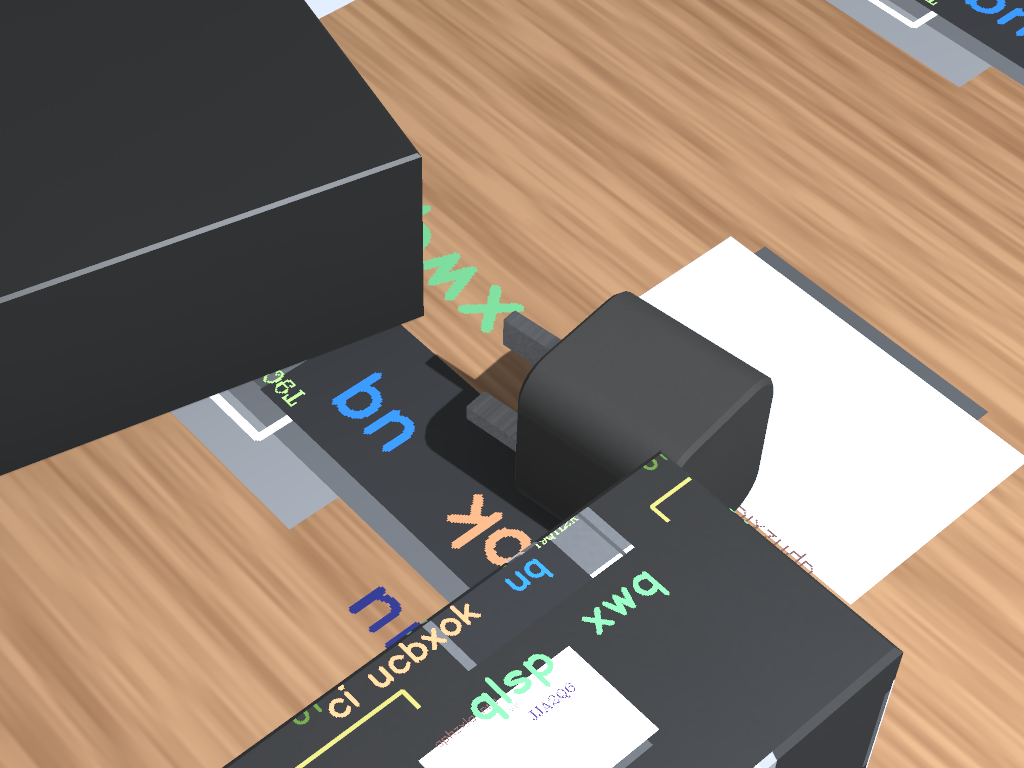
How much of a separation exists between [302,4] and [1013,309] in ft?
0.62

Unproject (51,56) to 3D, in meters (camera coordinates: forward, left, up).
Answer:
(0.460, 0.107, 0.076)

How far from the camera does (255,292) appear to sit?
445 millimetres

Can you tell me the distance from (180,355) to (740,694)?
0.26 m

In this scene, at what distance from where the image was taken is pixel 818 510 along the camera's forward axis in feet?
1.46

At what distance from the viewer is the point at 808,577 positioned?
21.8 cm

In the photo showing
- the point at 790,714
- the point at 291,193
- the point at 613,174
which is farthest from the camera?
the point at 613,174

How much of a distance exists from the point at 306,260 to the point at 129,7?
8.1 cm

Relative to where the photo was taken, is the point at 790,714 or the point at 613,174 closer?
the point at 790,714

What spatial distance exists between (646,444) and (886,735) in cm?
7.9

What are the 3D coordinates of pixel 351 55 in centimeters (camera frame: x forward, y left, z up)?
(54.6, 4.4, 9.1)

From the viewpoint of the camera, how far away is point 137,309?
430 millimetres

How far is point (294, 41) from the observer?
0.47m

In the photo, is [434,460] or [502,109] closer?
[434,460]

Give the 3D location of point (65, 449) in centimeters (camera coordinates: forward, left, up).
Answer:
(45.0, 10.2, -1.5)

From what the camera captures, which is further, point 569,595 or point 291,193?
point 291,193

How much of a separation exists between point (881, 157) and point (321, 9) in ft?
0.53

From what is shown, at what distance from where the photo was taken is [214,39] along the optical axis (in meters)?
0.47

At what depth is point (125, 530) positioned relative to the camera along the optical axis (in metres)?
0.44

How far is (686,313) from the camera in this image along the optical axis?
485mm

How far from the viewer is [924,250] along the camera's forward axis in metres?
0.50

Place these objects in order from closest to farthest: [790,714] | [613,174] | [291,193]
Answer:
[790,714], [291,193], [613,174]

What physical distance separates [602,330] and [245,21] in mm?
122
